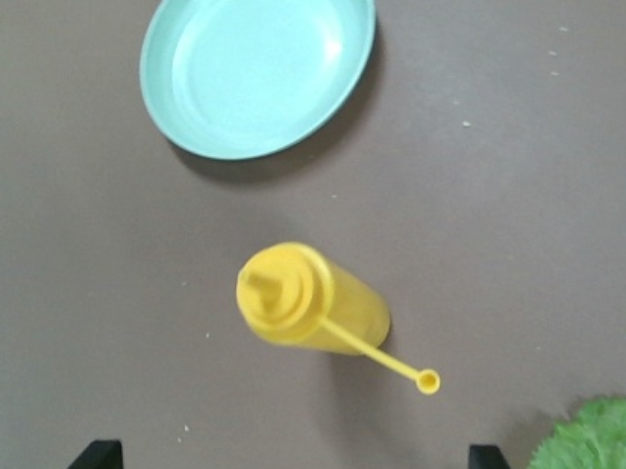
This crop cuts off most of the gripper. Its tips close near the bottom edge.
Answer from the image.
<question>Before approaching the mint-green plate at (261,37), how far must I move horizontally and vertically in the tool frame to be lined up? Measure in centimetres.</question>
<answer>Left: 5.1 cm, then up: 19.1 cm</answer>
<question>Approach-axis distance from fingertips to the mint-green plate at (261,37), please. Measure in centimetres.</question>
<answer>Roughly 34.2 cm</answer>
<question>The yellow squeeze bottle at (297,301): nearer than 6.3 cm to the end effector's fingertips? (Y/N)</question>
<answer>N</answer>
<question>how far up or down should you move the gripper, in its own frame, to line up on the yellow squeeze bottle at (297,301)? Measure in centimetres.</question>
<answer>Up: 2.3 cm</answer>
